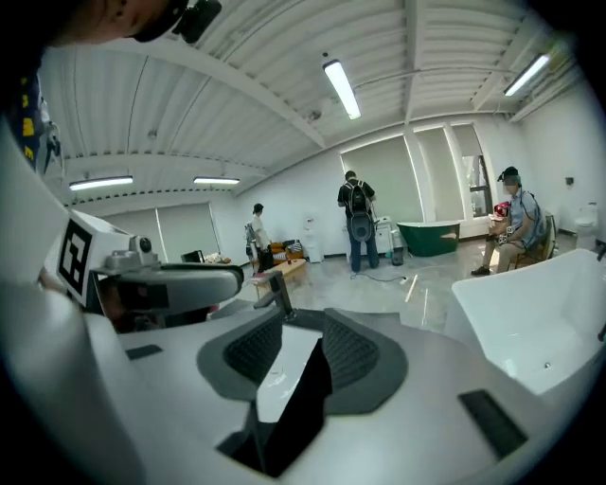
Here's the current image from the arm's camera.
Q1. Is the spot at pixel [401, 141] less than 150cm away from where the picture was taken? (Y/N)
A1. N

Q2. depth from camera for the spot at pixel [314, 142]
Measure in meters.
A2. approx. 3.14m

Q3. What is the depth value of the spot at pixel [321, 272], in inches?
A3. approx. 116in

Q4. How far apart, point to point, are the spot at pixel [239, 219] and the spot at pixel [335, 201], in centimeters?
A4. approx. 354cm

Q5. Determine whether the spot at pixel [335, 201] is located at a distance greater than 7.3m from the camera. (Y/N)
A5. N

